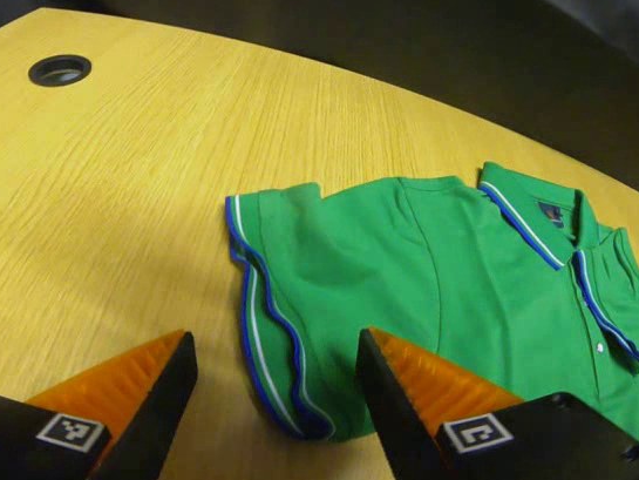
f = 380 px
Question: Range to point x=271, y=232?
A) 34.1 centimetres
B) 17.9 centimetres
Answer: B

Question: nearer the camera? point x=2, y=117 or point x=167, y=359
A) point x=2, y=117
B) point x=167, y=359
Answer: B

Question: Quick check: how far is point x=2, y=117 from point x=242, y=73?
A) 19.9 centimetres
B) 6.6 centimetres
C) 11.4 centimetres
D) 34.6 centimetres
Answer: A

